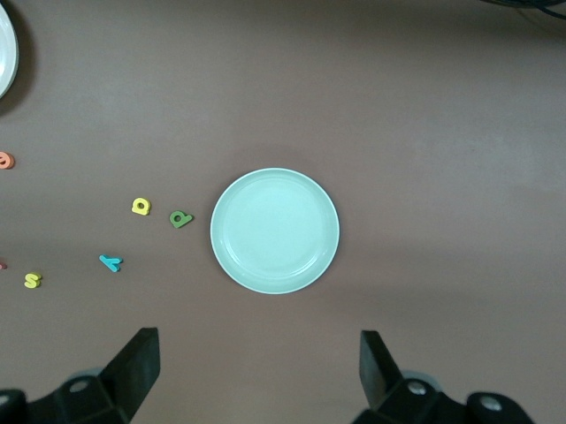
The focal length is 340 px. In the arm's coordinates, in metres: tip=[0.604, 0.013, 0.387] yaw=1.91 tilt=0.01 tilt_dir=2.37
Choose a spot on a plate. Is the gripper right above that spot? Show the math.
Plate: pixel (274, 224)
Going straight down, the gripper lands at: (273, 223)
Gap right in the picture ≈ 0.001 m
Gap up in the picture ≈ -0.001 m
Picture right, in the arm's axes = (cos(yaw), sin(yaw)) = (cos(1.91), sin(1.91)) = (-0.333, 0.943)
Picture up, in the arm's axes = (-sin(yaw), cos(yaw)) = (-0.943, -0.333)
Move = gap right × picture right + gap up × picture up = 0.001 × (-0.333, 0.943) + (-0.001) × (-0.943, -0.333) = (0.001, 0.001) m
Goal = tip + move = (0.604, 0.013) + (0.001, 0.001) = (0.605, 0.014) m
Distance to move = √(0.001² + 0.001²) = 0.001 m
Lined up (within 0.02 m)? 0.001 < 0.02, so yes
